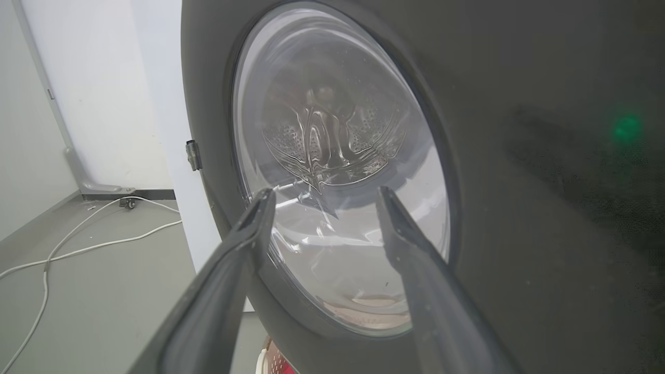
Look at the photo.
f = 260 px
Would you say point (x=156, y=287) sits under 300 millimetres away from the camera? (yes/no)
no
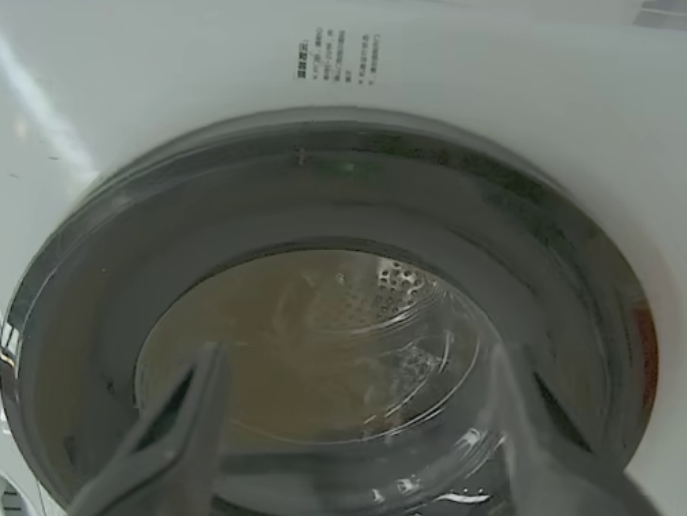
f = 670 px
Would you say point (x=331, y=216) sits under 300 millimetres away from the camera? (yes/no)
no
